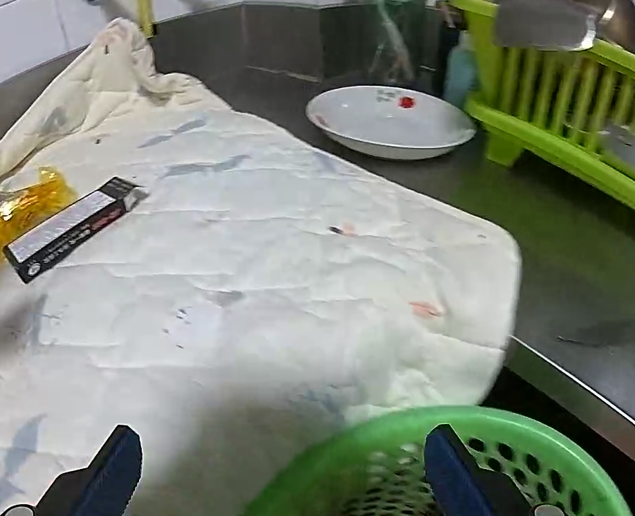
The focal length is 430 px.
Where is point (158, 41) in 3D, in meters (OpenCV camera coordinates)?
(-0.231, -0.340, 0.560)

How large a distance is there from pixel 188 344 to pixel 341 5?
567 mm

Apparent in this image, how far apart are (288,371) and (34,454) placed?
15.8 cm

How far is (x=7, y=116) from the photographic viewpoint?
42.7cm

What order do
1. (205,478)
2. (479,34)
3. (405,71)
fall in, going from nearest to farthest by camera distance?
(205,478) < (479,34) < (405,71)

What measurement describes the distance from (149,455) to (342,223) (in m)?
0.218

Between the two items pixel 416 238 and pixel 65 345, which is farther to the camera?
pixel 416 238

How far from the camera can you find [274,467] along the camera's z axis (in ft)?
0.692

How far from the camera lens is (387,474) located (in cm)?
28.3

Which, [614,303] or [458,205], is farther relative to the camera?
[458,205]

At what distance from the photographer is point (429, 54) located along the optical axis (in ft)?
1.975

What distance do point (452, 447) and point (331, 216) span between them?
0.839ft

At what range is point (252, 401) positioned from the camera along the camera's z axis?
21.8cm

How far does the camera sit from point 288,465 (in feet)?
0.725

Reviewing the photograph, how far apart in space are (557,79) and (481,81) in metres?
0.091

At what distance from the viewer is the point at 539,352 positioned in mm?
257

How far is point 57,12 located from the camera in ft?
1.410

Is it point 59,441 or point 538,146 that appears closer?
point 59,441

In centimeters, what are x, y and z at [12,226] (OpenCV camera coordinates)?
(-26.2, -3.7, 30.1)

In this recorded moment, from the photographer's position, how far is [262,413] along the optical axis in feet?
0.699

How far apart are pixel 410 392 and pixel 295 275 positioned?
111 millimetres

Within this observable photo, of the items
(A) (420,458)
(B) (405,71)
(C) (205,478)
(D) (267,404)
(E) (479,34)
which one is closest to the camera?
(C) (205,478)

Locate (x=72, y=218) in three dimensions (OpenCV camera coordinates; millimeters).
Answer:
(-202, -39, 314)
